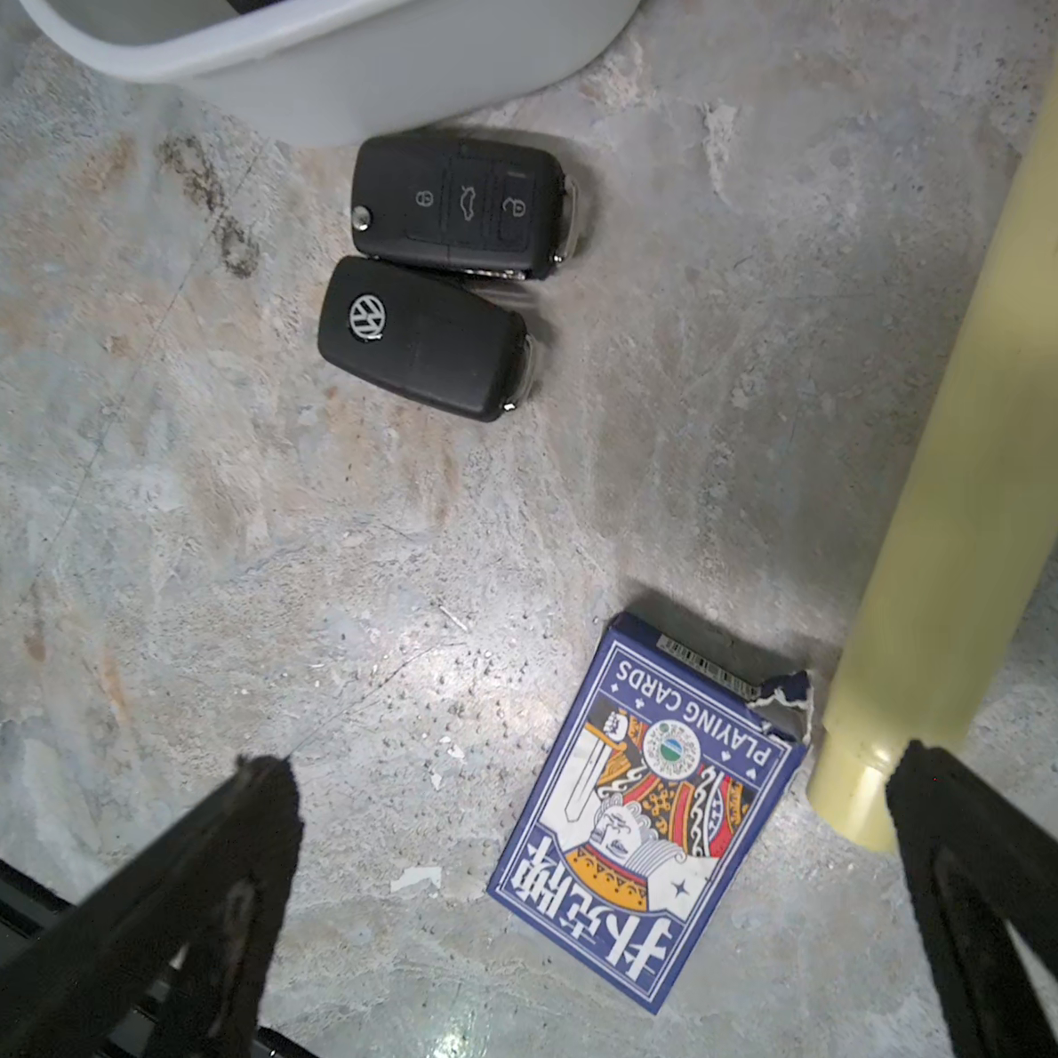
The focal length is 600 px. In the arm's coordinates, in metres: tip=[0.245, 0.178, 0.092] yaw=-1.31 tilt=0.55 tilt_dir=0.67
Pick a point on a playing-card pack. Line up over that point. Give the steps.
Playing-card pack: pixel (646, 811)
Where the gripper would land: (649, 737)
Offset right in the image ≈ -0.001 m
Offset up in the image ≈ -0.019 m
Image right, in the arm's axes = (cos(yaw), sin(yaw)) = (cos(-1.31), sin(-1.31)) = (0.258, -0.966)
Image up, in the arm's axes = (-sin(yaw), cos(yaw)) = (0.966, 0.258)
Move = offset right * image right + offset up * image up = -0.001 * (0.258, -0.966) + (-0.019) * (0.966, 0.258) = (-0.019, -0.004) m
Target = tip + move = (0.245, 0.178) + (-0.019, -0.004) = (0.226, 0.174) m
Length of the move = sqrt((-0.019)^2 + (-0.004)^2) = 0.019 m
Already lined up (within 0.02 m)? 0.019 < 0.02, so yes
